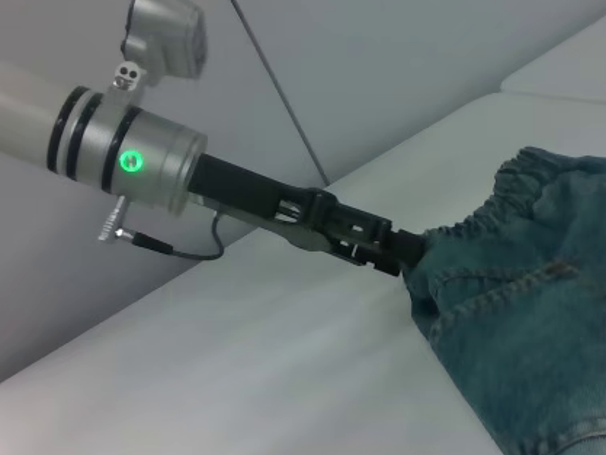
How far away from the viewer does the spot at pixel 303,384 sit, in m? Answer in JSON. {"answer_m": 0.566}
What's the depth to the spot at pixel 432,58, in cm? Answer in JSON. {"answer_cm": 86.5}
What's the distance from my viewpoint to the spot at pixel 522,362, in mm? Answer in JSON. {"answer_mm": 462}
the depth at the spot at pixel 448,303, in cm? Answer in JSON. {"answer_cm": 53.4}
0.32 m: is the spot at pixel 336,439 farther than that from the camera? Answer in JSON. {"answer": true}
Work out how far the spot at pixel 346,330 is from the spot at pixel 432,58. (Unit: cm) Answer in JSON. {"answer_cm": 36.9}
